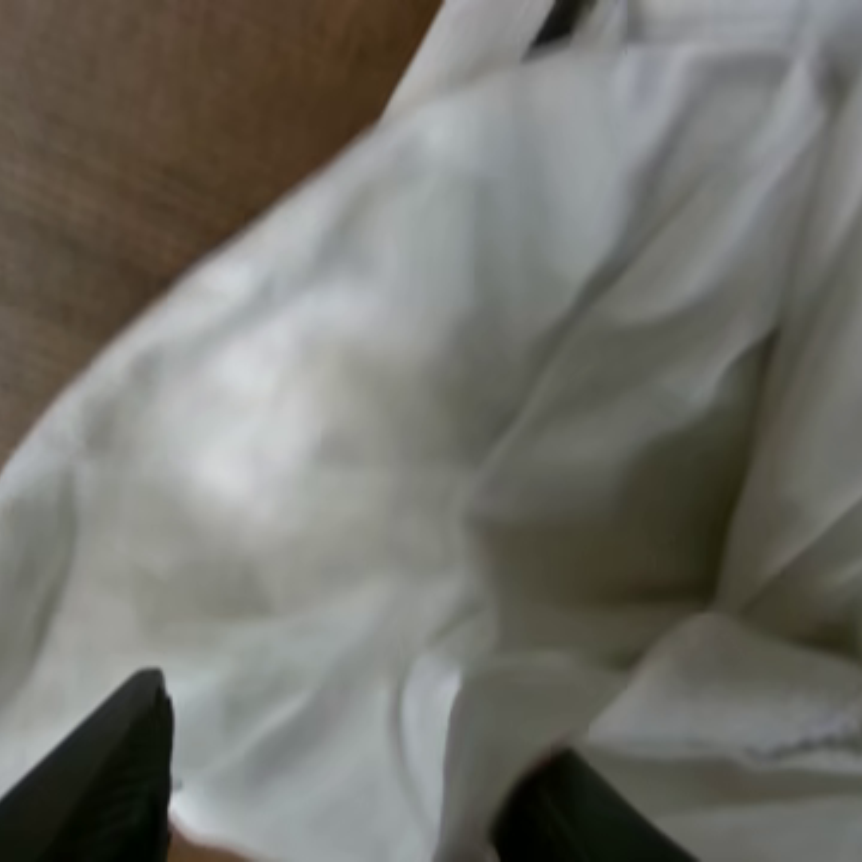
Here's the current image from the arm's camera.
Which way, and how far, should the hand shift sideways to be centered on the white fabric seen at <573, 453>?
Close to 0.039m right.
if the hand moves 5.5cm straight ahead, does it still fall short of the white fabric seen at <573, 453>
no
